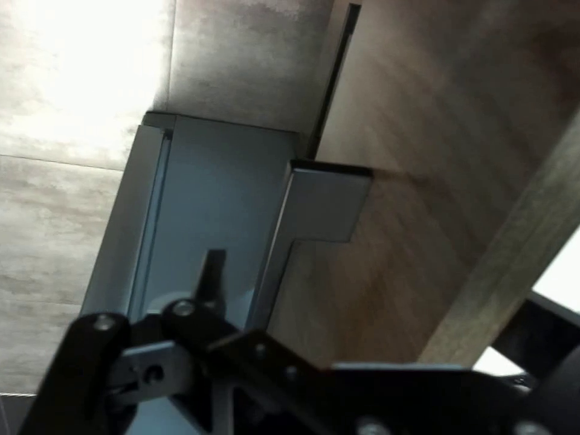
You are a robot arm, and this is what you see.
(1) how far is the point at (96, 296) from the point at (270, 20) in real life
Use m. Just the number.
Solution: 0.59
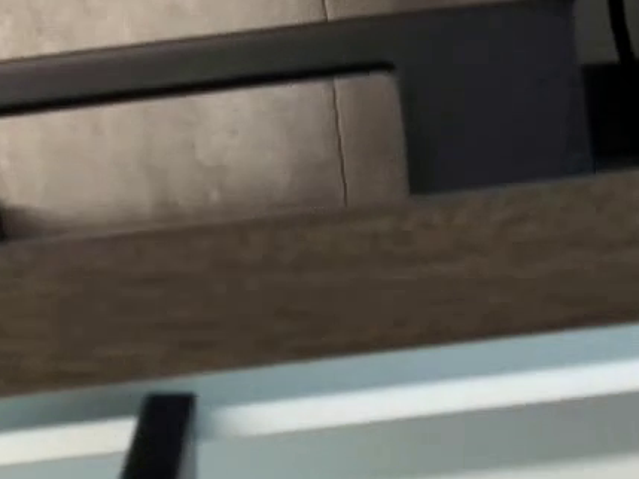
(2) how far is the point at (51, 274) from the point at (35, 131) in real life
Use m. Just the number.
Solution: 0.79
